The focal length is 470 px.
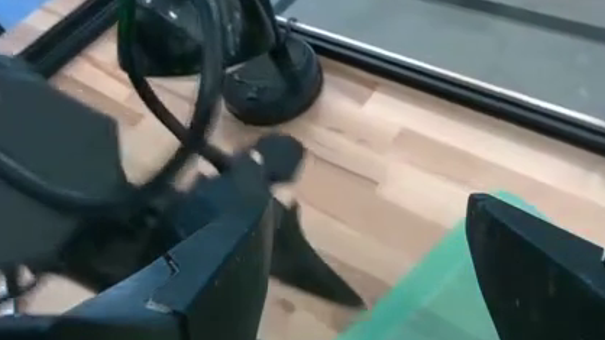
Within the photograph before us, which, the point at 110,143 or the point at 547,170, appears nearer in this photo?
the point at 110,143

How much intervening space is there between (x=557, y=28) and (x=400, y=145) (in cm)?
157.4

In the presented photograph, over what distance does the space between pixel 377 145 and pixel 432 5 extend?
164.5 centimetres

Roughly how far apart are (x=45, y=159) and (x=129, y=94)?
1.670ft

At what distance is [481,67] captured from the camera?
5.539 ft

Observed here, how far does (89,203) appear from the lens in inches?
6.84

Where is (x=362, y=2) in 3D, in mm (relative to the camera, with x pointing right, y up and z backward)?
(270, 751, -2049)

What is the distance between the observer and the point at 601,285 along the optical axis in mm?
65

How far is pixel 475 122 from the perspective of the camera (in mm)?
496

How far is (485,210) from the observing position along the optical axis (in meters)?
0.100

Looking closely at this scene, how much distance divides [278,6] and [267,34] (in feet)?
6.238

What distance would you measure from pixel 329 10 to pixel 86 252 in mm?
2003

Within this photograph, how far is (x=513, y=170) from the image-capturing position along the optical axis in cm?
45.6

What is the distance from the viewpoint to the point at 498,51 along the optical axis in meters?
1.713

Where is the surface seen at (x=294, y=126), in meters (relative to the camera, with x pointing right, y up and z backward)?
(-0.008, 0.051, -0.553)

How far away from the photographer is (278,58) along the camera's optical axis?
570 mm

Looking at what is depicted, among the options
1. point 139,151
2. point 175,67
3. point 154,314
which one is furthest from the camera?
point 139,151

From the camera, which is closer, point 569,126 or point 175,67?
point 175,67

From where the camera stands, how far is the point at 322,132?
53.8cm

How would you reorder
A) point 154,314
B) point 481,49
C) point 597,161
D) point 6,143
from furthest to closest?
1. point 481,49
2. point 597,161
3. point 6,143
4. point 154,314

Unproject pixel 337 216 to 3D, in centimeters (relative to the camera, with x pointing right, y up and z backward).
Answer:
(3.6, -4.6, -47.6)

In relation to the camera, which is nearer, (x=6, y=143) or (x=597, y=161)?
(x=6, y=143)

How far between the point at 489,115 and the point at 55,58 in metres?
0.621
